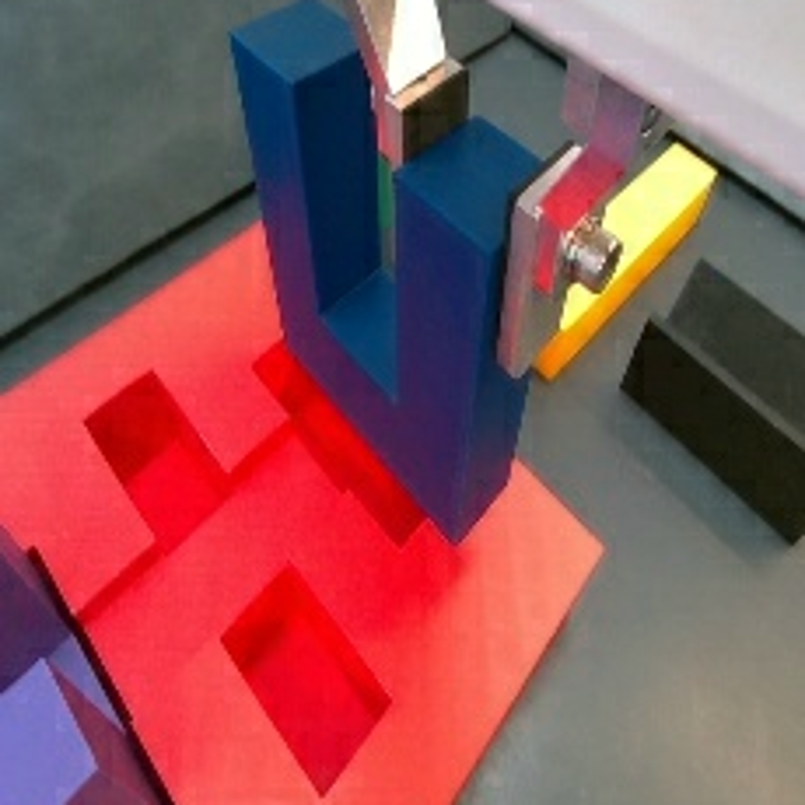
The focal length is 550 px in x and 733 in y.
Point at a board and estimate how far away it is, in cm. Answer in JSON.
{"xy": [474, 631], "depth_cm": 21.6}
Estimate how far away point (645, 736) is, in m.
0.254
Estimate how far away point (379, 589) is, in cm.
22.1
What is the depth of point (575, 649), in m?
0.271
